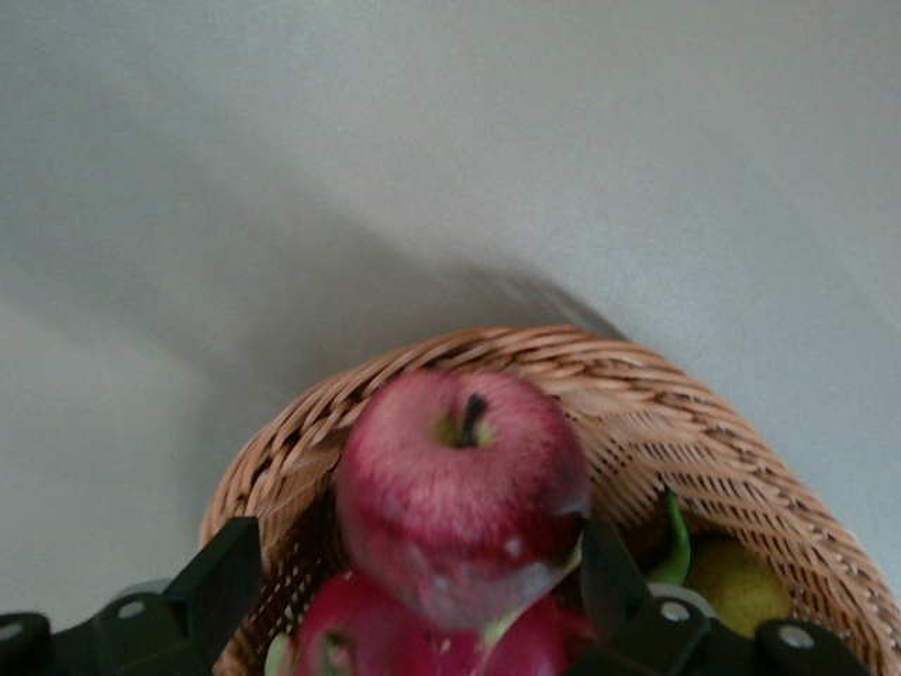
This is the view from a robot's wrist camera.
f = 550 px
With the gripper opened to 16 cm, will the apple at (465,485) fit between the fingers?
Yep

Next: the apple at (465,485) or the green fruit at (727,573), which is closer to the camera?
The apple

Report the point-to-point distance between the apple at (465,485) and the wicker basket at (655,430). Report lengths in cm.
11.8 cm

